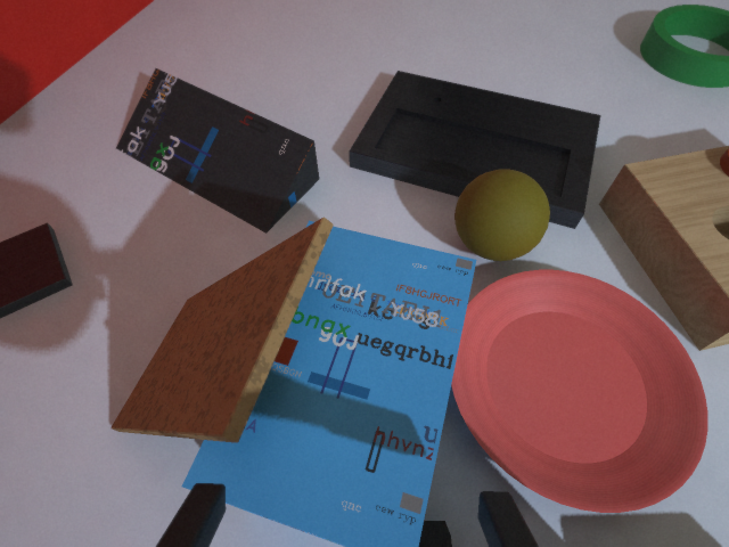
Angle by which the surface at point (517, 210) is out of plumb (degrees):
55 deg
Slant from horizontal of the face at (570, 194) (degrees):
0 deg
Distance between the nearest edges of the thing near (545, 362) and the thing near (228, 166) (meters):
0.144 metres
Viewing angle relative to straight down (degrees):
33 deg
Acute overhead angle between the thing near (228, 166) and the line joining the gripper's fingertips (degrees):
32 deg
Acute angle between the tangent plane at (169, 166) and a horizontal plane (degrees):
31 deg
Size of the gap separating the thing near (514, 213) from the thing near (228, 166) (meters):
0.106 metres
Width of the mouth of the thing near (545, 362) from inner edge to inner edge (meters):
0.128 metres
